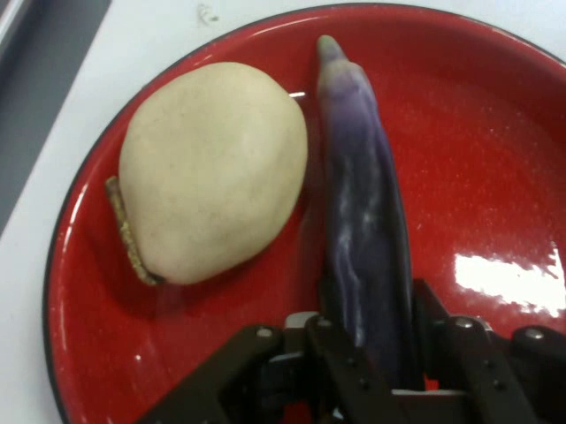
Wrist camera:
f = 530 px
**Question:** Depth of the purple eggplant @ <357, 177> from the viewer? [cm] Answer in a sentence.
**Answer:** It's 18.4 cm away.

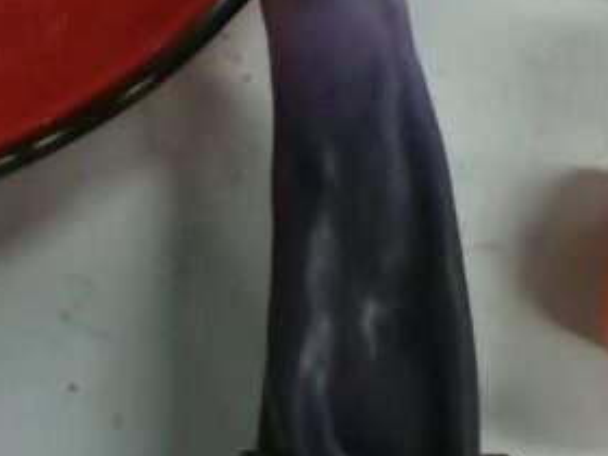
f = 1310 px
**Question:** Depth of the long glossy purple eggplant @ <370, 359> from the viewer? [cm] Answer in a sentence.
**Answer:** It's 17.4 cm away.

